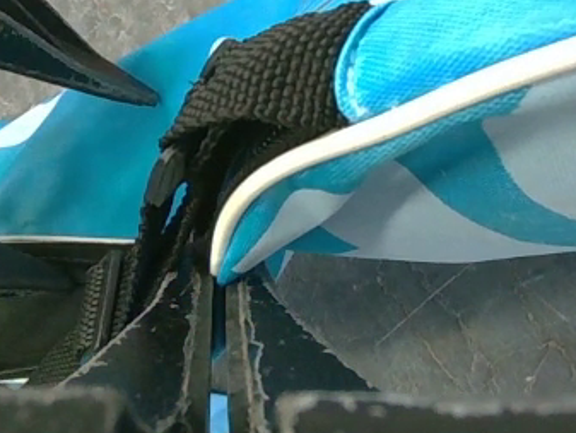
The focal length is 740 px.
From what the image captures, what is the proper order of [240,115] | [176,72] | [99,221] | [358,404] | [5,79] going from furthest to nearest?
[5,79] → [99,221] → [176,72] → [240,115] → [358,404]

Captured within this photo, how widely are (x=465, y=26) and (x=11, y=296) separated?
0.810ft

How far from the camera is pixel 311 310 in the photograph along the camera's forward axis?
0.342m

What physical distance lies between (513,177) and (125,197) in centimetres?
19.5

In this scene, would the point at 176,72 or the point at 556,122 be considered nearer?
the point at 556,122

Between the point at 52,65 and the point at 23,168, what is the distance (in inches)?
3.58

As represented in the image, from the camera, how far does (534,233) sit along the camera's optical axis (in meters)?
0.127

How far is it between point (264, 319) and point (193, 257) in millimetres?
31

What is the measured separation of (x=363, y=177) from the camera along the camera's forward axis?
11.3 cm

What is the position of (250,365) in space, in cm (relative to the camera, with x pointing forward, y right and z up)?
(8.6, -0.4, -1.7)

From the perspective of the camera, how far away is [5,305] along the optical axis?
29.8 centimetres

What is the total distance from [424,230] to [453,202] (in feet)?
0.033

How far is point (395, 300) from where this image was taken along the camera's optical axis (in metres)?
0.326

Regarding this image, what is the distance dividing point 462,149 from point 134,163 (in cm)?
19.4

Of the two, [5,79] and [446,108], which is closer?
[446,108]

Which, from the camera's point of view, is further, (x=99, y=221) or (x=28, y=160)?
(x=28, y=160)

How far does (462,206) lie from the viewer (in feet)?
0.403

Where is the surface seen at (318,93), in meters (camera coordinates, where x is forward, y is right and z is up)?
(0.109, 0.004, 0.018)

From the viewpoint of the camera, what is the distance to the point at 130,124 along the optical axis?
0.288 meters

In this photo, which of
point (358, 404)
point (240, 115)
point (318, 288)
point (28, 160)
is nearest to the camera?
point (358, 404)

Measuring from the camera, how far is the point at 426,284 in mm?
323

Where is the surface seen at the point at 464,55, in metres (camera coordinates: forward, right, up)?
(0.098, 0.023, 0.021)

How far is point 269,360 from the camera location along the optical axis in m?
0.087
